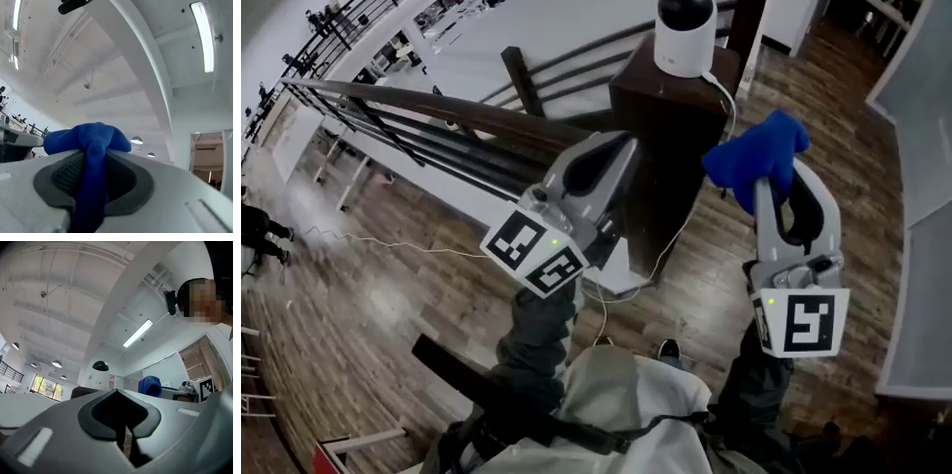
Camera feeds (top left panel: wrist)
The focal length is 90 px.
Input: Point 71,23 — depth? Answer in a sentence.
Output: The distance between the camera and point 71,23 comes out to 1.23 meters.
Input: Tell me the distance from the viewpoint to point 60,61. Answer in a sentence.
Output: Point 60,61 is at a depth of 2.38 meters.
Input: I'd like the distance from the camera to point 146,141. Answer in a sentence.
Output: Relative to the camera, point 146,141 sits at a depth of 5.48 meters.
Input: Point 138,91 and point 143,68: which one is nearer to the camera? Answer in a sentence.
Output: Between point 138,91 and point 143,68, the lens is nearest to point 143,68.
Input: Tell me whether point 154,147 is closer to the camera than point 76,76. (yes/no)
Output: no
